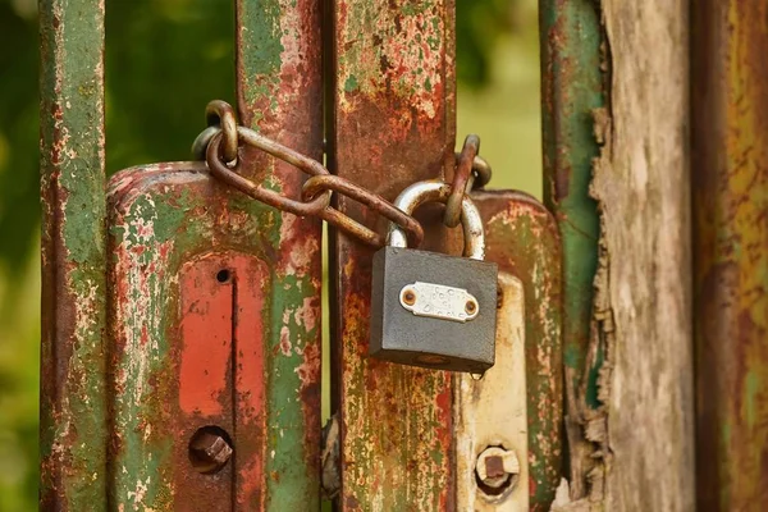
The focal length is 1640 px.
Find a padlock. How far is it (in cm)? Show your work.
Position in the image: (435, 296)
Edges: (428, 181), (438, 368)
Apparent span = sqrt((438 - 428)**2 + (368 - 181)**2) = 187 px
Physical span ~ 9.4 cm
Depth = focal length * physical span / apparent span = 1640 * 9.4 / 187 = 82.4 cm
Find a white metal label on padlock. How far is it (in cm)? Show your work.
Position in the image: (439, 301)
Edges: (401, 295), (479, 309)
Apparent span = sqrt((479 - 401)**2 + (309 - 295)**2) = 79 px
Physical span ~ 4.0 cm
Depth = focal length * physical span / apparent span = 1640 * 4.0 / 79 = 83.0 cm
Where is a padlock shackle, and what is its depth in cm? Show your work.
Position in the image: (440, 196)
Edges: (397, 197), (484, 234)
Apparent span = sqrt((484 - 397)**2 + (234 - 197)**2) = 95 px
Physical span ~ 4.9 cm
Depth = focal length * physical span / apparent span = 1640 * 4.9 / 95 = 84.6 cm
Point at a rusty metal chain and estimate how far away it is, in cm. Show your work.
Position in the image: (323, 179)
Edges: (192, 151), (458, 208)
Apparent span = sqrt((458 - 192)**2 + (208 - 151)**2) = 272 px
Physical span ~ 13.8 cm
Depth = focal length * physical span / apparent span = 1640 * 13.8 / 272 = 83.2 cm
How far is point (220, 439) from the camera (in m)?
0.844
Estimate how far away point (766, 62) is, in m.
0.972
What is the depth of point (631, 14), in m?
0.956
